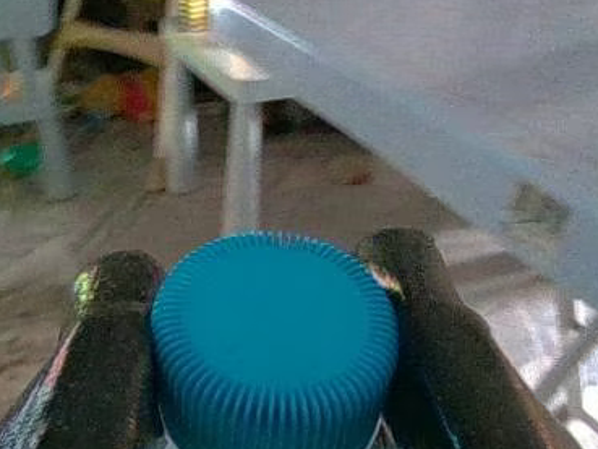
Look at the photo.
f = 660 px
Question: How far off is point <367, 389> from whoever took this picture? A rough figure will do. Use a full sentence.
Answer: From the viewpoint of this photo, point <367, 389> is 72mm away.

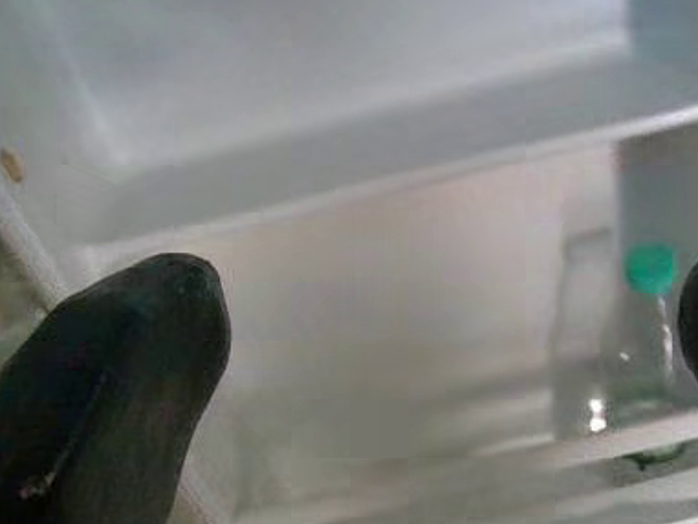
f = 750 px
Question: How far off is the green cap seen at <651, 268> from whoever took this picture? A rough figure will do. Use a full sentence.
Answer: From the viewpoint of this photo, the green cap seen at <651, 268> is 414mm away.

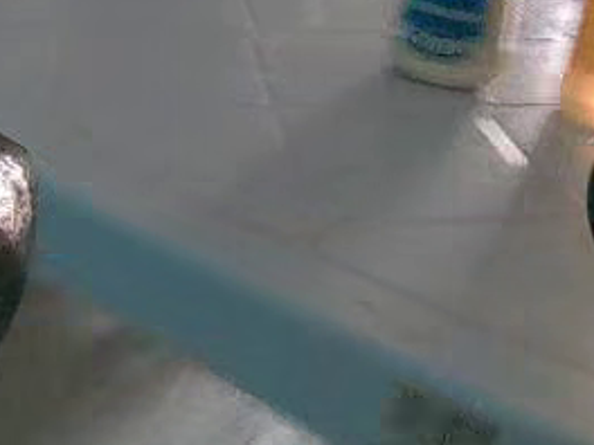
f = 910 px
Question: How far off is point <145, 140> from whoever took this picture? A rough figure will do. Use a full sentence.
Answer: From the viewpoint of this photo, point <145, 140> is 356mm away.

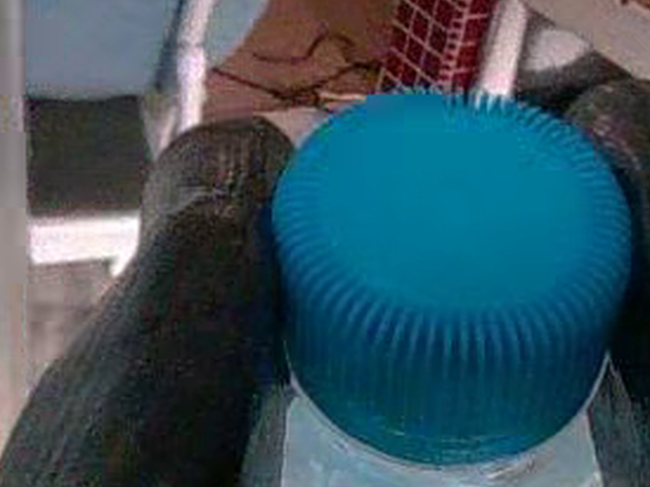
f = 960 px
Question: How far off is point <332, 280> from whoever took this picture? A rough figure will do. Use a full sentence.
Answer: From the viewpoint of this photo, point <332, 280> is 74mm away.

